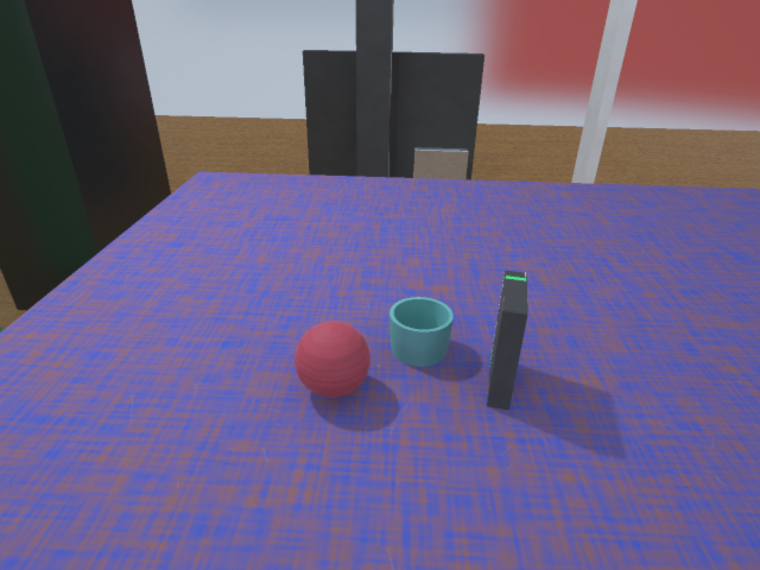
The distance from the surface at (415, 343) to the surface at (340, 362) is 7.4 centimetres.
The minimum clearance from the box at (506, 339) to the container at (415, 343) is 3.4 centimetres.
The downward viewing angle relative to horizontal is 30°.
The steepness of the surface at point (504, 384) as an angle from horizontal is 90°.
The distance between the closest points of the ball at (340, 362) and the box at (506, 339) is 8.7 centimetres.
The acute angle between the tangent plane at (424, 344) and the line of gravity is 2°.
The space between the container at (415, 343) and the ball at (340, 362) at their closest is 3.1 centimetres.
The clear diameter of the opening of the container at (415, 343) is 4.5 centimetres.
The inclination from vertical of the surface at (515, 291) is 90°.
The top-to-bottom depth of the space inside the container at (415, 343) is 2.9 centimetres.
